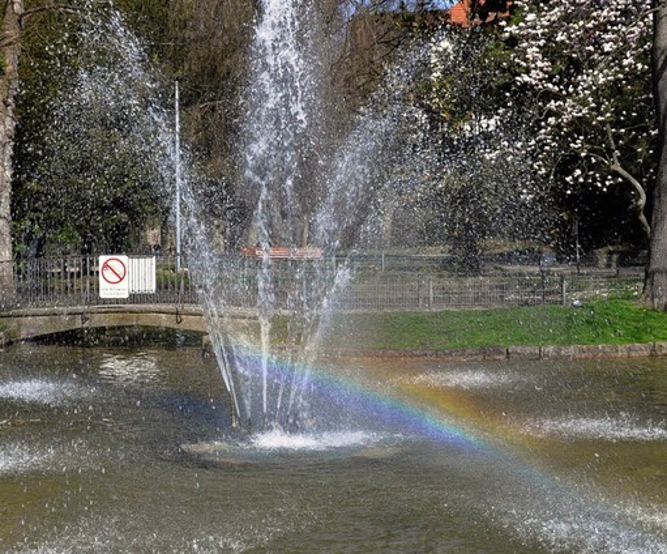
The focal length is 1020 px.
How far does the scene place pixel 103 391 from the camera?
52.9 ft

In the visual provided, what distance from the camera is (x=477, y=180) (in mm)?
32297

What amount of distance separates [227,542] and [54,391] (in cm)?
854

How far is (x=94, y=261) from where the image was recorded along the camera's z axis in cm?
2541

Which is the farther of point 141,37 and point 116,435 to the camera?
point 141,37

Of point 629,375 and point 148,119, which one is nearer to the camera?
point 629,375

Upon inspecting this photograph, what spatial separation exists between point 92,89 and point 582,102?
15.3 meters

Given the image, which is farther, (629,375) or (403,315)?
(403,315)

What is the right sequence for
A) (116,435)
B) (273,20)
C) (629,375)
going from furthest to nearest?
1. (273,20)
2. (629,375)
3. (116,435)

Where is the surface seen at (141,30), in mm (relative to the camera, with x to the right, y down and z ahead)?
(-6477, -8305, 34212)

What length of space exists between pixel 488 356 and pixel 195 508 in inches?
447

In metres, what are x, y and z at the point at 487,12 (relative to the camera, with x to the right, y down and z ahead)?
(4.62, -7.93, 30.69)

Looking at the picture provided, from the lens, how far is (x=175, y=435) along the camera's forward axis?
1256 centimetres

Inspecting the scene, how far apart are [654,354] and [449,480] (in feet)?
36.9

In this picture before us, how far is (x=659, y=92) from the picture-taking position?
23.4m

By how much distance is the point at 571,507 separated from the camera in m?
9.46

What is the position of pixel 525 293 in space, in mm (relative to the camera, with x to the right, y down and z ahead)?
(4526, 386, 24142)

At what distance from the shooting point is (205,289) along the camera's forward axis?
2369cm

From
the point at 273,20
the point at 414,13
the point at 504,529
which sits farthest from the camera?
the point at 273,20

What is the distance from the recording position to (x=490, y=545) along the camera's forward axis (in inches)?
330

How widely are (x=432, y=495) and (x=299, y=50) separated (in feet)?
99.7

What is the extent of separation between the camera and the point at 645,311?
73.7 ft

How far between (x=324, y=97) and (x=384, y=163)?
387 centimetres
